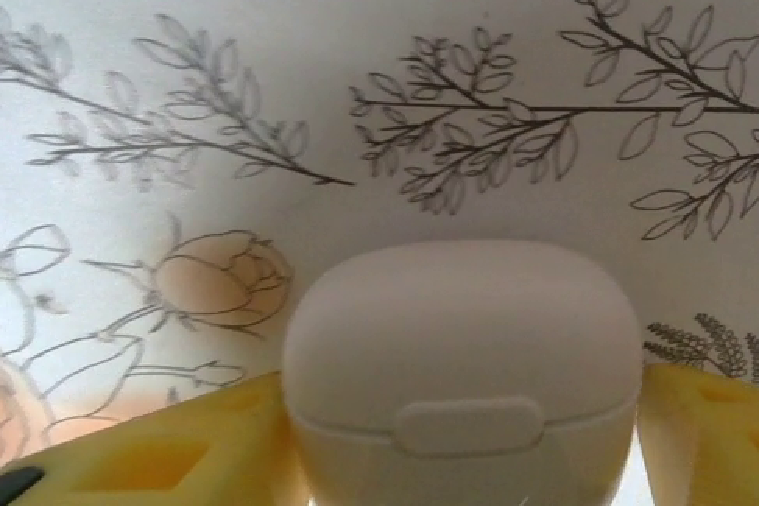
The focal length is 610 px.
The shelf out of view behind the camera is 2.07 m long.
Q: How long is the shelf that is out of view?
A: 2.07 m
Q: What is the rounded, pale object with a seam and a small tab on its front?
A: It looks like a small white charging case, the kind used for earbuds.
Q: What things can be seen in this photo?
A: A rounded white case, two yellow gripper fingers and a pale surface printed with plants and flowers are in view.
Q: up or down in the cam view to aim at the white charging case at column 462, row 390
A: up
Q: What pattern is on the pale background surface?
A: It has dark line drawings of leafy branches and flowers, with some peach-coloured shading.
Q: Give the horizontal offset in the image from the fingertips to the white charging case at column 462, row 390. Give it in inches. Just the number. Positive means right.
A: -0.1
